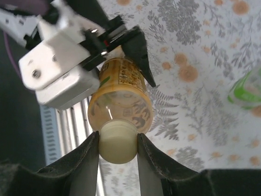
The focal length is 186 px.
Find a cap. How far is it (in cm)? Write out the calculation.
Location: (118, 150)
Endpoints: (118, 119), (118, 164)
Apparent span = 164 − 119 = 45 px
Physical span ≈ 3.3 cm
Depth = focal length × physical span / apparent span = 186 × 3.3 / 45 = 13.6 cm
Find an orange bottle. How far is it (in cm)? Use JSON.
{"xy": [120, 101], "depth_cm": 16.3}
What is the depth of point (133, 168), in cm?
42.4
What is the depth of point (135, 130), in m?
0.142
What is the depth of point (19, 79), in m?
0.518
